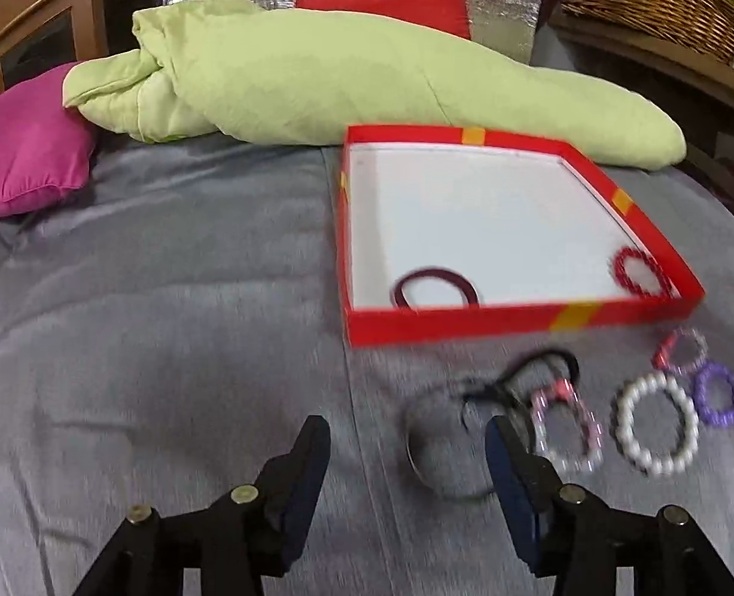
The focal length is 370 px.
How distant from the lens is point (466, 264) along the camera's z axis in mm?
245

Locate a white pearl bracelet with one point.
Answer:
(657, 423)

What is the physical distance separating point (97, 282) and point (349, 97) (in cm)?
30.4

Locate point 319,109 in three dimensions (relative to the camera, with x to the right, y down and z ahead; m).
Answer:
(-0.054, -0.203, 0.357)

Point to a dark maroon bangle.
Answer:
(435,286)

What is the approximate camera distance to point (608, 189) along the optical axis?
0.309 metres

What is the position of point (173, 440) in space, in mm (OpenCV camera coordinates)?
(-105, 72, 165)

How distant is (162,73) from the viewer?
313 millimetres

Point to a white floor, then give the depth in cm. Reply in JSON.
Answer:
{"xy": [495, 229], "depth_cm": 27.4}

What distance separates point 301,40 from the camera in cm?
31.9

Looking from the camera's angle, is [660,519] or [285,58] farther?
[285,58]

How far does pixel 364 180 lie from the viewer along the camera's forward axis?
331mm

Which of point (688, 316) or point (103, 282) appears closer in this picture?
point (688, 316)

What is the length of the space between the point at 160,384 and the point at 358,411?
0.121 metres

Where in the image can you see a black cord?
[531, 375]

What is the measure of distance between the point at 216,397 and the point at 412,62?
363mm

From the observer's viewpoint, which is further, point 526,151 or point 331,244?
point 526,151

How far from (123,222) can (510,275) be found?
1.271 feet

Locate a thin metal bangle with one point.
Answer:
[441, 447]

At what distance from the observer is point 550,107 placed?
352 millimetres

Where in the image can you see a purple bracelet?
[719, 396]

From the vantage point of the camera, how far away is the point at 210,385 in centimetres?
19.0

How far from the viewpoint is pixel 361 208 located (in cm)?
29.7
